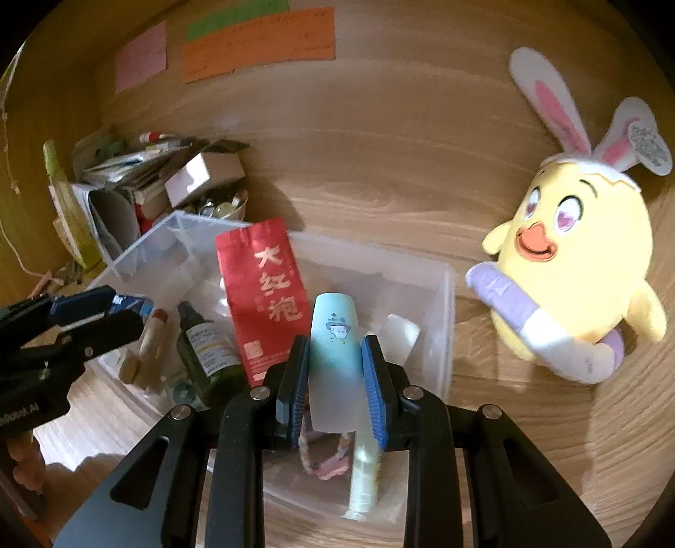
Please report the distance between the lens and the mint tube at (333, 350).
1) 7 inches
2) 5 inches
2
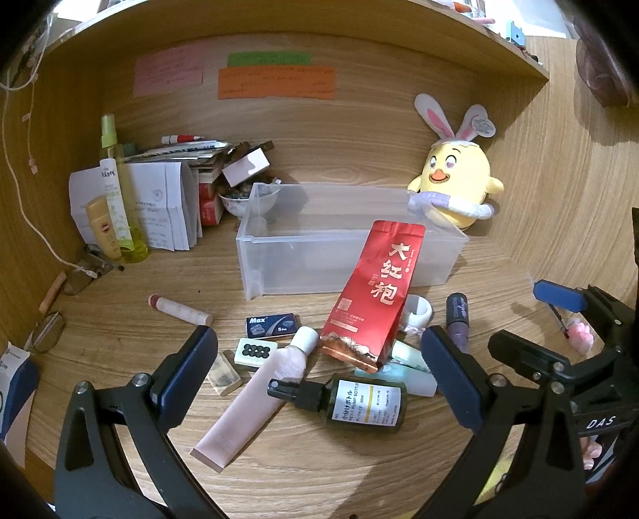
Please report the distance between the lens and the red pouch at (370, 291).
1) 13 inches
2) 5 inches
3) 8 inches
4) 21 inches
3
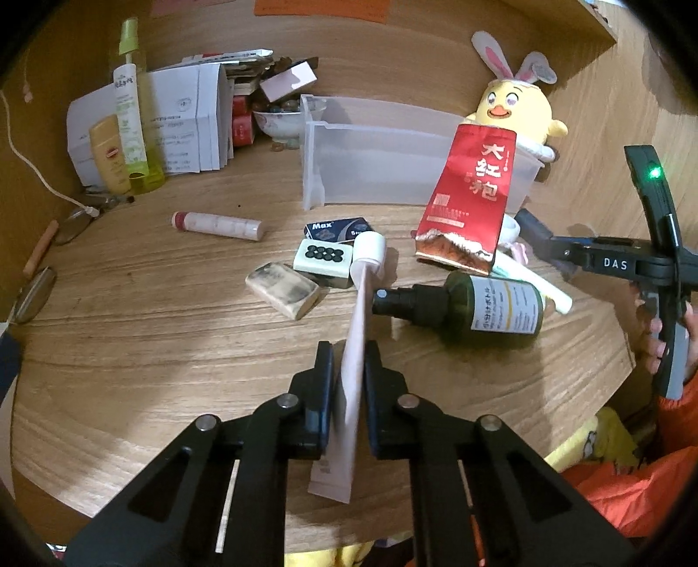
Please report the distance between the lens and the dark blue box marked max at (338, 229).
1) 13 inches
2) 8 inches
2
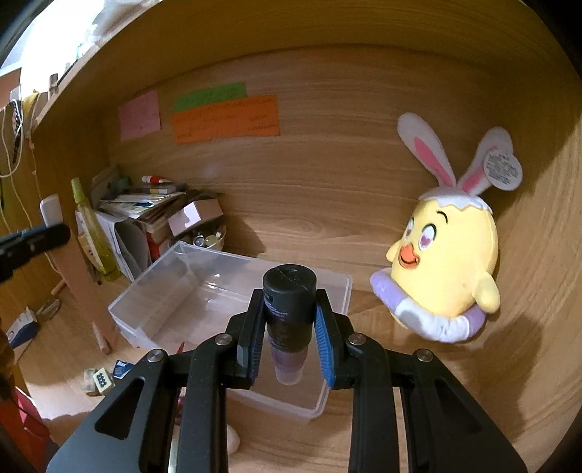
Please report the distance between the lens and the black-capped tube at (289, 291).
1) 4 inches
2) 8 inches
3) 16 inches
1
